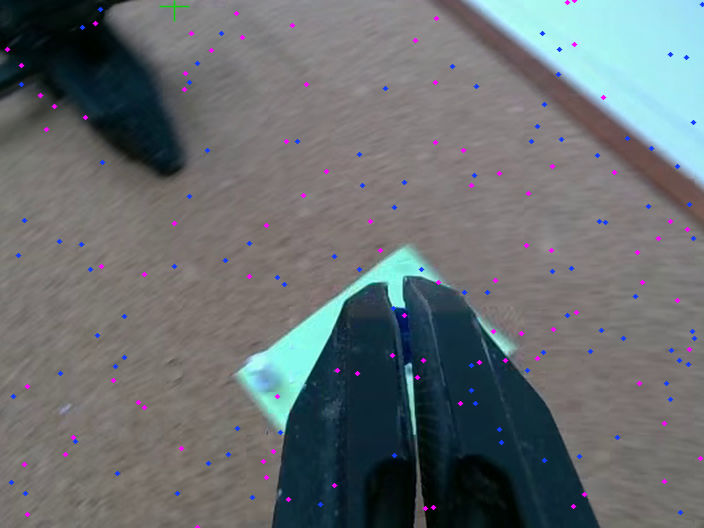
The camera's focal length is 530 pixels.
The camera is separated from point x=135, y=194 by two hundred ten millimetres.
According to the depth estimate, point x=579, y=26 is three hundred two millimetres from the camera.
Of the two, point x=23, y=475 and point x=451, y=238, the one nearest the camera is point x=23, y=475.
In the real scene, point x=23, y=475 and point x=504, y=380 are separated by one hundred forty-three millimetres, point to point.
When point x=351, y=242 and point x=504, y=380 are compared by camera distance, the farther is point x=351, y=242.
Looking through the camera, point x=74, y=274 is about one hundred eighty-six millimetres away.
